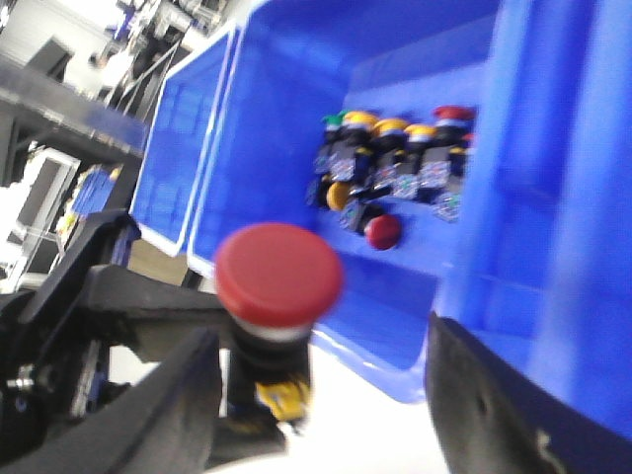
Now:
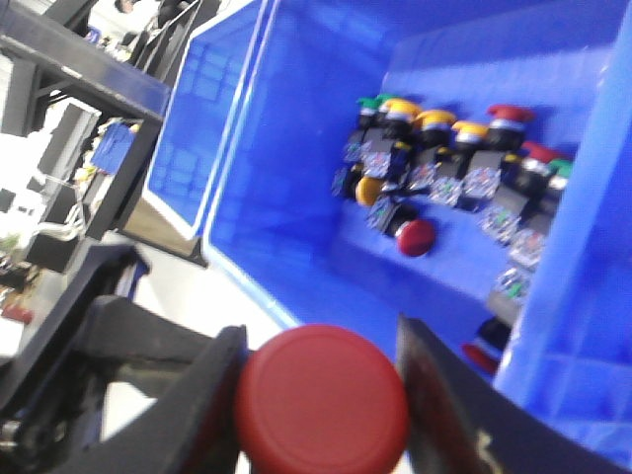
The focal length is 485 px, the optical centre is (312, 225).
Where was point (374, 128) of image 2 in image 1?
[339, 141]
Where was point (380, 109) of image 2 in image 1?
[343, 123]
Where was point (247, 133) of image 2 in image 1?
[224, 153]
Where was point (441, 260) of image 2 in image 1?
[409, 249]
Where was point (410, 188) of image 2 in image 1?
[374, 188]
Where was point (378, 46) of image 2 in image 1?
[337, 71]
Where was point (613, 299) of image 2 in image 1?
[524, 231]
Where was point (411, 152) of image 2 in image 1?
[372, 157]
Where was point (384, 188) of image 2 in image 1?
[352, 191]
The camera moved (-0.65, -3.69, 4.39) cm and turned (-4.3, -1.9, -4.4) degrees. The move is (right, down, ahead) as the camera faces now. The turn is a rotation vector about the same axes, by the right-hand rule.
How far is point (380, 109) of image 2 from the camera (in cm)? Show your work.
Match in image 1: (343, 123)
Lens distortion: small
With the camera's turn undone = (343, 123) rotated by (4.3, 1.9, 4.4) degrees = (369, 87)
Parallax in y = 87 - 109 = -22 px
Pixels from centre = 87 - 225 = -138 px
Depth = (focal length × move down - pixels from centre × move ahead) / parallax = (485 × (-3.69) - (-138) × 4.39) / (-22) = (-1789.65 - (-605.82)) / (-22) = -1183.83 / (-22) = 53.8 cm
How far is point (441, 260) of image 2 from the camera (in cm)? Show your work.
Match in image 1: (409, 249)
Lens distortion: small
With the camera's turn undone = (409, 249) rotated by (4.3, 1.9, 4.4) degrees = (425, 221)
Parallax in y = 221 - 260 = -39 px
Pixels from centre = 221 - 225 = -4 px
Depth = (focal length × move down - pixels from centre × move ahead) / parallax = (485 × (-3.69) - (-4) × 4.39) / (-39) = (-1789.65 - (-17.56)) / (-39) = -1772.09 / (-39) = 45.4 cm
